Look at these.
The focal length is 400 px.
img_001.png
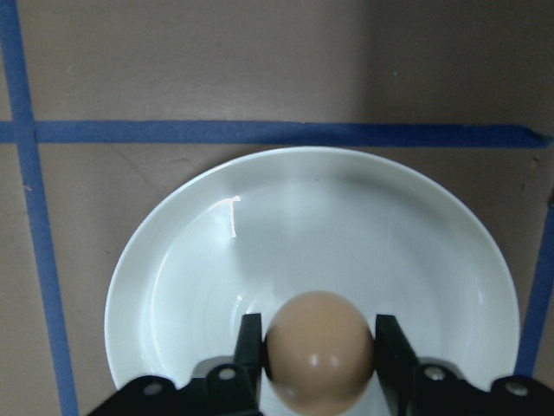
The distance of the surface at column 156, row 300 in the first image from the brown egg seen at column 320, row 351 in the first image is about 97mm.
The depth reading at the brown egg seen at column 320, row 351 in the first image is 127mm.
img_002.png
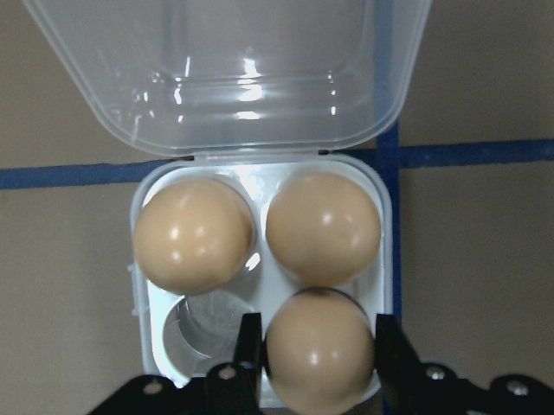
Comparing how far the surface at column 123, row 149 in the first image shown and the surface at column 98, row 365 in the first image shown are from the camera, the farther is the surface at column 98, row 365 in the first image shown.
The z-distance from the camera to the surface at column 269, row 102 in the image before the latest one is 171mm.
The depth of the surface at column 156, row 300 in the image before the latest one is 191mm.
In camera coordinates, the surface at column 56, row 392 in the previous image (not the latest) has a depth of 217mm.
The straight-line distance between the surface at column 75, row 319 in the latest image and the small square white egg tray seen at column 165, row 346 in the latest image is 61mm.
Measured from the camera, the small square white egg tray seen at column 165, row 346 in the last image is 167mm away.
